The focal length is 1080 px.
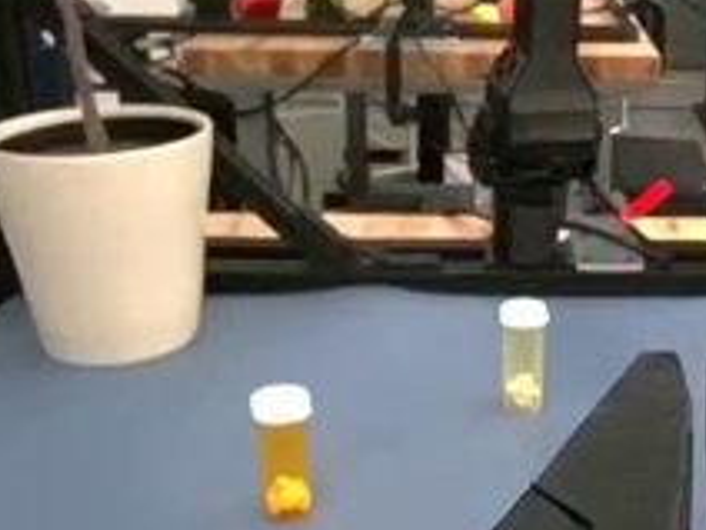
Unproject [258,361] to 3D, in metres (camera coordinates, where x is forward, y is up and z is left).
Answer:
(0.711, -0.059, 0.054)

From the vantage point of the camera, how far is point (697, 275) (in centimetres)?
76.5

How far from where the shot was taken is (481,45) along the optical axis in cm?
177.3

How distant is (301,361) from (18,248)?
0.176 m

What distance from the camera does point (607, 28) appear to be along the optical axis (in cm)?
187.7

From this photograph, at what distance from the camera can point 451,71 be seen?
1.764 meters

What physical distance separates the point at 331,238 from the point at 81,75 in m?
0.204

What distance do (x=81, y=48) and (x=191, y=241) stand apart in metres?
0.133

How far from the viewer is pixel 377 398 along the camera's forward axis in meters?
0.650

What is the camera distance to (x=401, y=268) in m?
0.807

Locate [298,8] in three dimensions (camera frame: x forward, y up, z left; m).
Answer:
(2.051, 0.469, 0.091)

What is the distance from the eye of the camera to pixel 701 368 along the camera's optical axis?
652 mm

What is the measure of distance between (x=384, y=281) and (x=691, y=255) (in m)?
0.236

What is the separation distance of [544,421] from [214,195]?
1.318ft

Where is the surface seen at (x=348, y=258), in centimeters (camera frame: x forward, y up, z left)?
(81.3, 0.5, 0.0)

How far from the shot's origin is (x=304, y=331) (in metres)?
0.745

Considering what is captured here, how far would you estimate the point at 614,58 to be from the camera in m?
1.708
